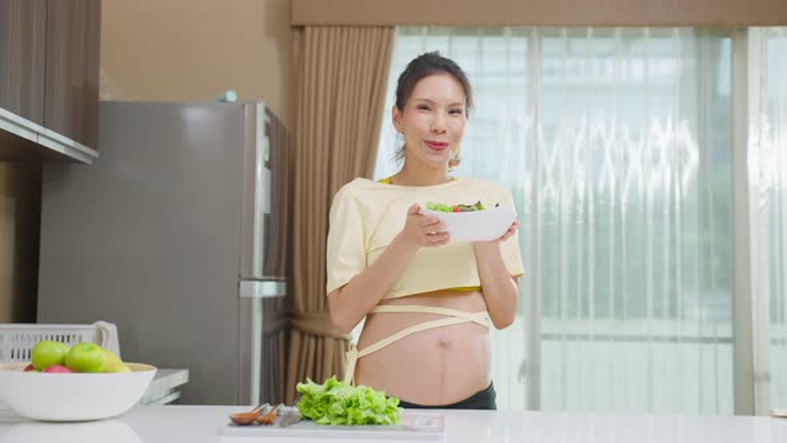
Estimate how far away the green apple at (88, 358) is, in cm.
140.4
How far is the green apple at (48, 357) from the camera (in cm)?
143.1
